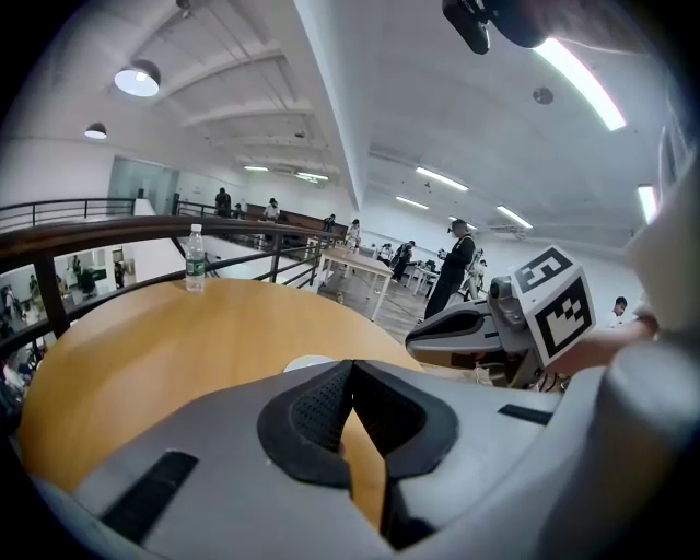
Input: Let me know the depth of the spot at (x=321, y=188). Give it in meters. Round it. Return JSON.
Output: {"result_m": 5.4}
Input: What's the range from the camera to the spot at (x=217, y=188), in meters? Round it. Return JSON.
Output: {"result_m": 4.8}
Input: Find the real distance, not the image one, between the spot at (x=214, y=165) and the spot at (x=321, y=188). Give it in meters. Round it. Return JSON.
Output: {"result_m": 4.1}
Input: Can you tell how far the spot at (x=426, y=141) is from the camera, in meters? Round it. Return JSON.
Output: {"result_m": 2.7}
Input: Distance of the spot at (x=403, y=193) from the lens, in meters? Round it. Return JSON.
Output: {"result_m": 5.3}
